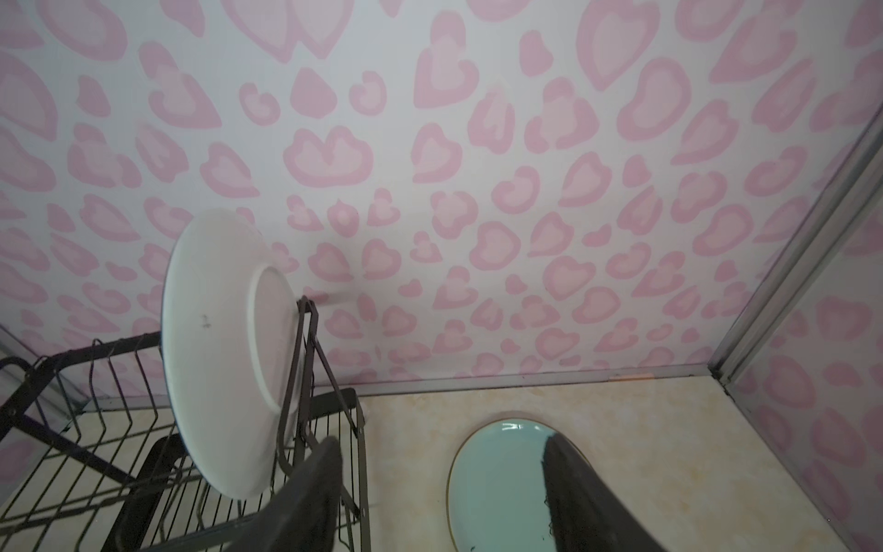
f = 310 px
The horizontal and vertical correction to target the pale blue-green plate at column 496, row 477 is 8.0cm right and 33.5cm down.
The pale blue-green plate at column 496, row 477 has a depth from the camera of 42.9cm.
